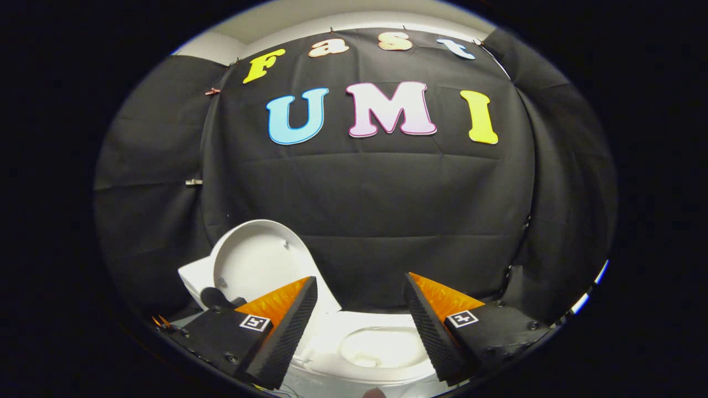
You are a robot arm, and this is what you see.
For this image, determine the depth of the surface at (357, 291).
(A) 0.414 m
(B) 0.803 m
B
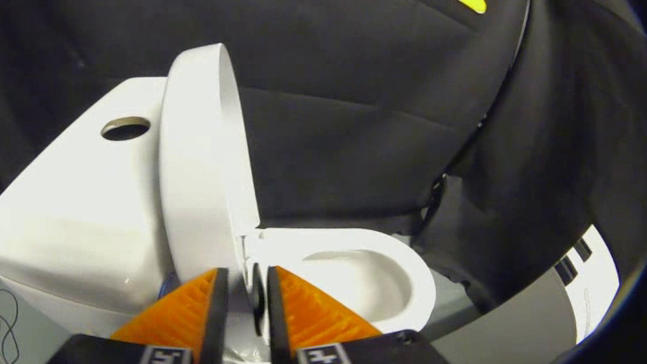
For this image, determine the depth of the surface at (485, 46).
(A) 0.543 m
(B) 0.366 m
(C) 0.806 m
C
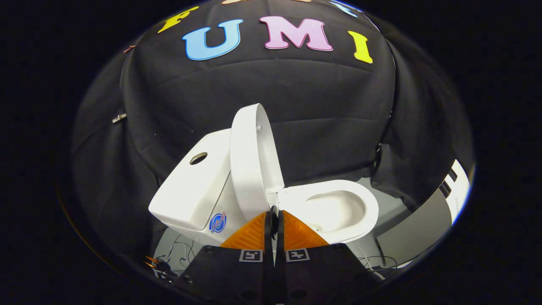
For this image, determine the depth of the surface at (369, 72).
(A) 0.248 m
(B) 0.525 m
B
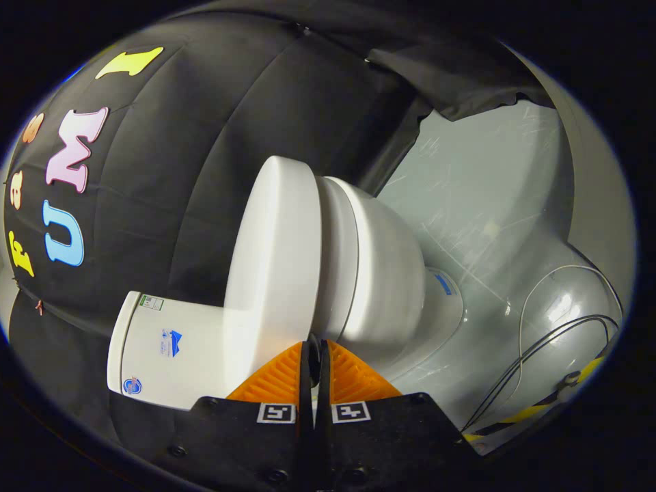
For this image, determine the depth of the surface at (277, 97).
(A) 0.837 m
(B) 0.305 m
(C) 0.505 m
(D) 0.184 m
C
